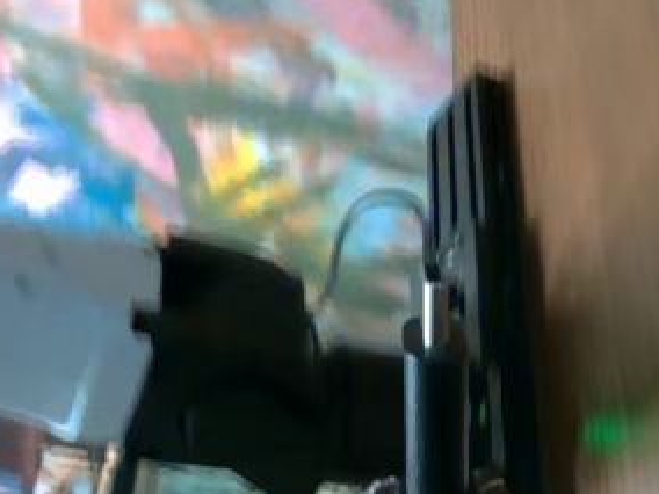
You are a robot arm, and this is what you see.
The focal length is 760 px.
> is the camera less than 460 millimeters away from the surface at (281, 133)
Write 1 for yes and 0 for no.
0
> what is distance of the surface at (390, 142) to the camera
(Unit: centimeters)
104.0
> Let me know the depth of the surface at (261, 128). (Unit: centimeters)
103.8
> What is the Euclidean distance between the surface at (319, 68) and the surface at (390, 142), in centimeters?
16.3
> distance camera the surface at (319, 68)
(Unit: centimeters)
93.4
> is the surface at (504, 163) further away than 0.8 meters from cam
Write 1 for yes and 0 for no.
0
